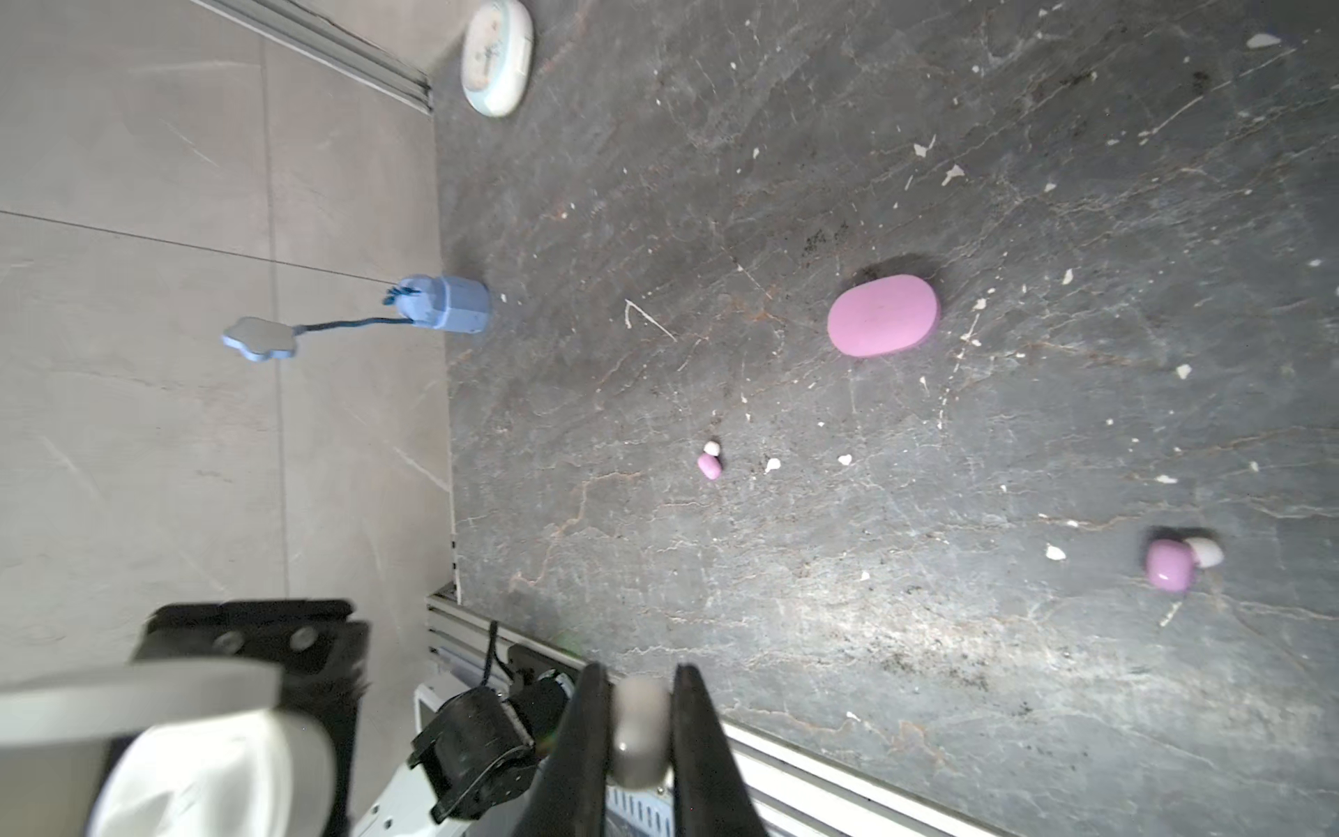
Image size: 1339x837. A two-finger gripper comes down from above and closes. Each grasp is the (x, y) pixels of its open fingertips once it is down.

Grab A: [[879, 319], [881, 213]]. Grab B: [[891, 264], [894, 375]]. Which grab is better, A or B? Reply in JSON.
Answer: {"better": "B", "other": "finger_hits_object"}

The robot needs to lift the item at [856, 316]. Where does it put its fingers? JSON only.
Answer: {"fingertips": [[886, 267], [888, 374]]}

